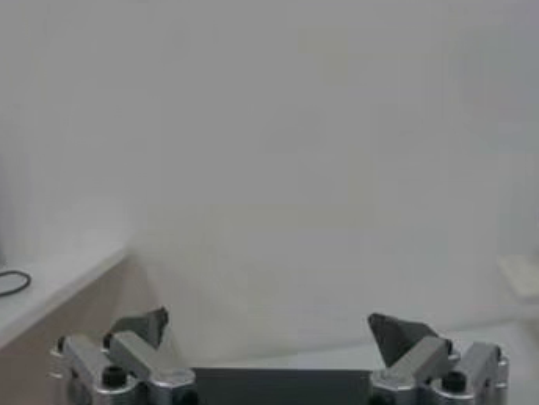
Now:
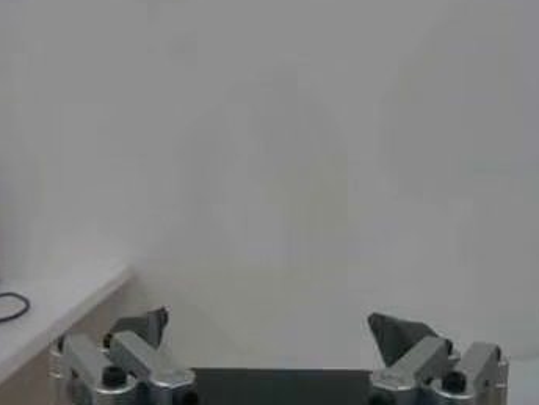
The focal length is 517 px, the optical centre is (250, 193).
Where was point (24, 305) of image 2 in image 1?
[26, 280]
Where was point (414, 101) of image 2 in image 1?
[393, 82]
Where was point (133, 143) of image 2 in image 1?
[128, 128]
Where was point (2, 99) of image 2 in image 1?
[2, 89]
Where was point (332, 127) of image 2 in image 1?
[316, 109]
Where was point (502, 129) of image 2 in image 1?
[477, 107]
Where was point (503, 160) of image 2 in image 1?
[479, 137]
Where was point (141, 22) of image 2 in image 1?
[132, 12]
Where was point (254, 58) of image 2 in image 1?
[240, 45]
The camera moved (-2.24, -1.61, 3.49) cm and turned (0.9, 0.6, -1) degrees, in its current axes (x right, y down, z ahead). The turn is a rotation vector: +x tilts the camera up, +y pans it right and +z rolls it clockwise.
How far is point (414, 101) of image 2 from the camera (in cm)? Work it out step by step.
Match in image 1: (393, 82)
Lens distortion: small
Without the rotation = (393, 82) rotated by (-0.9, -0.6, 1) degrees = (389, 93)
Shift in x = 389 - 414 = -25 px
Pixels from centre = 389 - 250 = 139 px
Depth = (focal length * move right - pixels from centre * move ahead) / shift = (517 * (-2.24) - 139 * 3.49) / (-25) = (-1158.08 - 485.11) / (-25) = -1643.19 / (-25) = 65.7 cm
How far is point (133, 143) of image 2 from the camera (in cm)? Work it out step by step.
Match in image 1: (128, 128)
Lens distortion: small
Without the rotation = (128, 128) rotated by (-0.9, -0.6, 1) degrees = (124, 134)
Shift in x = 124 - 133 = -9 px, too small to triangulate
Depth: about 72.3 cm
